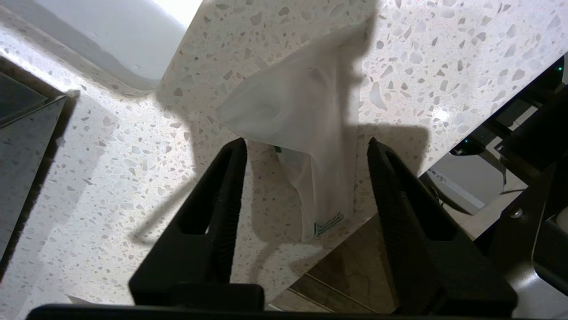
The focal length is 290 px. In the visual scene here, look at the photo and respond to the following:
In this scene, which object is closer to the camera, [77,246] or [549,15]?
[549,15]

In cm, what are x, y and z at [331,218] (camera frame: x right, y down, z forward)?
(2.1, 2.5, 12.7)

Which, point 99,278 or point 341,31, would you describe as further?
point 99,278

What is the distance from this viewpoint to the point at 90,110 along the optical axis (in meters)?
0.135

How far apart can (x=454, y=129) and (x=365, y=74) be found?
51 millimetres

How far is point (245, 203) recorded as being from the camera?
15.8cm

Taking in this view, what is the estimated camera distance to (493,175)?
895 millimetres

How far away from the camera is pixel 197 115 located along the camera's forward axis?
13.4cm

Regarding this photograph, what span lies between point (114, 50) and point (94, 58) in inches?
0.56

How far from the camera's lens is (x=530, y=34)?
0.368ft

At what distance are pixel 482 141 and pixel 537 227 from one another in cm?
76.1

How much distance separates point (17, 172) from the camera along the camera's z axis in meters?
0.140

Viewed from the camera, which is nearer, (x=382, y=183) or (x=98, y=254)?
(x=382, y=183)

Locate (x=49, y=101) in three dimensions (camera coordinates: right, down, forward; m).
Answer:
(-0.103, -0.026, 0.124)

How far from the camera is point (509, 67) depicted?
11.8cm

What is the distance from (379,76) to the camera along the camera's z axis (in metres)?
0.122

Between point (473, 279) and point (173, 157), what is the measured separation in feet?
0.432
